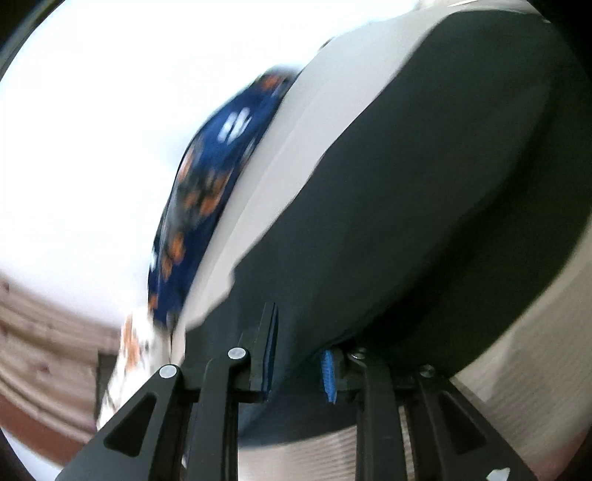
From the camera, how far is the point at (x=217, y=189)? A rough figure will do.
Answer:
around 51cm
Which is farther from the spot the photo was taken from, the point at (x=168, y=201) or the point at (x=151, y=282)?
Answer:
the point at (x=151, y=282)
Give an estimate of the distance between the point at (x=138, y=186) and the point at (x=177, y=120). A rough figure will do.
Answer:
around 25cm
Along the viewing direction, how far away is the point at (x=177, y=120)? A rough figure will do.
Answer:
around 50cm
Along the viewing direction, how far away is the point at (x=102, y=299)? A rough figure will do.
Answer:
around 83cm
depth of the point at (x=138, y=186)
A rough figure will do.
Answer:
around 59cm
please estimate depth for the point at (x=217, y=64)
A rough figure will do.
Answer:
around 42cm
